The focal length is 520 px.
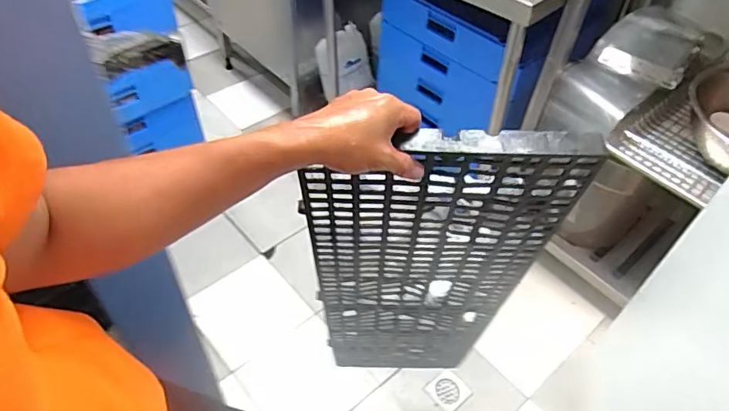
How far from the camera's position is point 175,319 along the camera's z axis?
0.687 metres

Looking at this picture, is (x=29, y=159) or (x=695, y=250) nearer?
(x=29, y=159)

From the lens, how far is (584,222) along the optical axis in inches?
62.01

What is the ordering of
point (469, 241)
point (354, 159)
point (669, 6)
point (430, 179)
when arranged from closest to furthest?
point (354, 159) < point (430, 179) < point (469, 241) < point (669, 6)

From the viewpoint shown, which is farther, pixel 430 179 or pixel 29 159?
pixel 430 179

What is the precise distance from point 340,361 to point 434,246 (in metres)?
0.623

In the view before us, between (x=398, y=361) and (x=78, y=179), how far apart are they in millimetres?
906

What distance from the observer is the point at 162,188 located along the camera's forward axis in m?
0.400

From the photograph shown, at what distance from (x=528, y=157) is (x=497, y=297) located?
396 millimetres

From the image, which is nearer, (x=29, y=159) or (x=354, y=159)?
(x=29, y=159)

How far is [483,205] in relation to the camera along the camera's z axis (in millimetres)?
586

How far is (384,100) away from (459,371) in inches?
46.92

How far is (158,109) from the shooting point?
162.4cm

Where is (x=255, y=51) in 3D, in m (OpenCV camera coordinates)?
(-0.454, -0.640, 2.145)

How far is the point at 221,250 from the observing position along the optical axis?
5.384 ft

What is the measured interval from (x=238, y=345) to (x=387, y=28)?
1069 millimetres

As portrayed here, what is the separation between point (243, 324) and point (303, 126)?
122.4cm

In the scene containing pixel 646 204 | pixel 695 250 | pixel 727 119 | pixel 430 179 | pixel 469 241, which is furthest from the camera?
pixel 646 204

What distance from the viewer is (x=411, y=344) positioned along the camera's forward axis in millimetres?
1062

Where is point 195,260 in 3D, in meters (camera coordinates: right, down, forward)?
(-0.525, 0.172, 1.606)

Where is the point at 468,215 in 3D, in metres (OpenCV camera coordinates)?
(0.122, 0.011, 0.609)

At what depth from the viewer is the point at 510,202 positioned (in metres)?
0.576

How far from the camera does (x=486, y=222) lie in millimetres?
623
